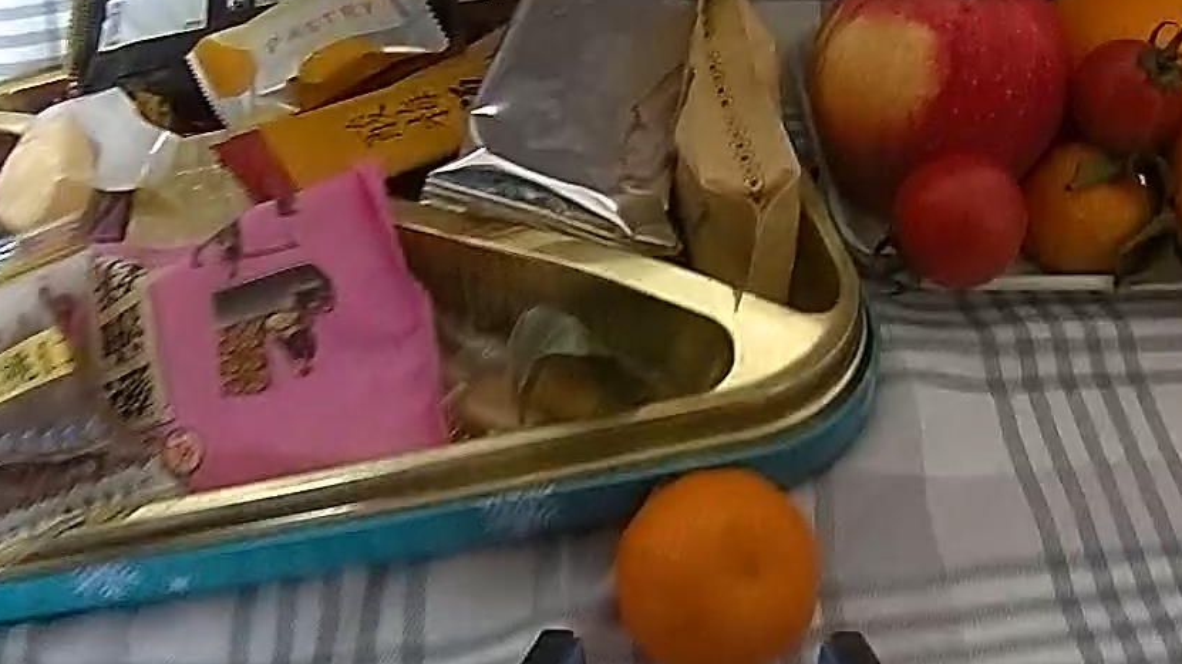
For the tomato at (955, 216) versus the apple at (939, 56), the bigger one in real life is the apple.
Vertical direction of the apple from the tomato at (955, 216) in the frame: up
